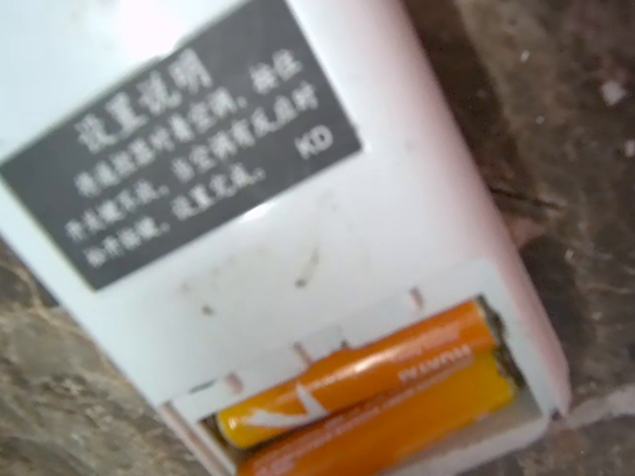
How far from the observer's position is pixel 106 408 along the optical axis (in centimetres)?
10.1

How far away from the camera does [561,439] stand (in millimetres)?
95

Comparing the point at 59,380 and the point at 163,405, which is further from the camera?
the point at 59,380

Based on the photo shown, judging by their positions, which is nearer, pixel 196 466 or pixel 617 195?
pixel 617 195

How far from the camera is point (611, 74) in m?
0.066

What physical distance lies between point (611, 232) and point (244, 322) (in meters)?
0.055

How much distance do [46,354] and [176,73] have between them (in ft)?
0.210

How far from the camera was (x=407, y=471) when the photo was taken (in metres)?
0.077

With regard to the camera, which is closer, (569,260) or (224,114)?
(224,114)

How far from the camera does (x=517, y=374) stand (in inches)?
2.76

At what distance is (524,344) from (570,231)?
0.067 feet

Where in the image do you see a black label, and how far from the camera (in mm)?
[180, 133], 55 mm

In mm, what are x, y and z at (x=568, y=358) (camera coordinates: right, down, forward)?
(43, 19, 87)

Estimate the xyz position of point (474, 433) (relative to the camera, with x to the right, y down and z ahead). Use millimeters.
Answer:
(22, 26, 74)

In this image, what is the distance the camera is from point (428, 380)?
0.071m

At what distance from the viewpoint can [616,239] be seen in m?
0.076

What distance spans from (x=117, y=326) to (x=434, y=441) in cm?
4.4

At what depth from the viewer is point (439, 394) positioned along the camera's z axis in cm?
7.1
